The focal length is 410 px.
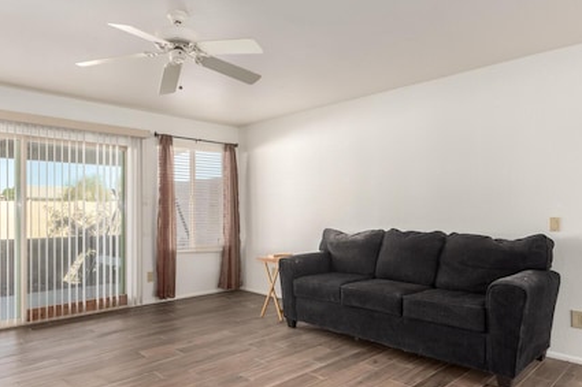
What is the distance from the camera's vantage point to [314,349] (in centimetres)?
350

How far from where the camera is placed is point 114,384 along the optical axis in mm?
2628

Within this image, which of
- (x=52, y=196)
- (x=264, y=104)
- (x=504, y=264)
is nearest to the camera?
(x=504, y=264)

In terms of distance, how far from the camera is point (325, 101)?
4.98 metres

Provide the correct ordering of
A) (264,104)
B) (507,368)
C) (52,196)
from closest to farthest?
1. (507,368)
2. (52,196)
3. (264,104)

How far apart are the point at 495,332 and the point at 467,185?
5.08ft

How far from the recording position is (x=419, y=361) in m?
3.32

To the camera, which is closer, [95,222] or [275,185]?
[95,222]

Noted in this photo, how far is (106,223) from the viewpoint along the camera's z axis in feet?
15.0

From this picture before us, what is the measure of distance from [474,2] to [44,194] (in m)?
4.12

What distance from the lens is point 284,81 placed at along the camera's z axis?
410 cm

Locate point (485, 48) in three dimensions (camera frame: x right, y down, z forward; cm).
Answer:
(151, -114, 351)

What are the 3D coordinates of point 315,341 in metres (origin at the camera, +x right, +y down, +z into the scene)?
(0.21, 1.33, 3.73)

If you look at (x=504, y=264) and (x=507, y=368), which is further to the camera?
(x=504, y=264)

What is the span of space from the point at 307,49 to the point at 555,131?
208cm

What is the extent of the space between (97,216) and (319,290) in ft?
8.61

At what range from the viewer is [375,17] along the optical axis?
285cm

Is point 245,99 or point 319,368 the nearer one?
point 319,368

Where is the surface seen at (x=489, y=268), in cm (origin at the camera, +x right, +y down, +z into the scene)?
(154, 60, 346)

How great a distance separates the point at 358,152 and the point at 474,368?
2.53 meters

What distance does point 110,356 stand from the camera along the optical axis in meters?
3.15

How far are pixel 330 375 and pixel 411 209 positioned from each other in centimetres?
206

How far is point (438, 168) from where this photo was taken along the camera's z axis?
423 centimetres
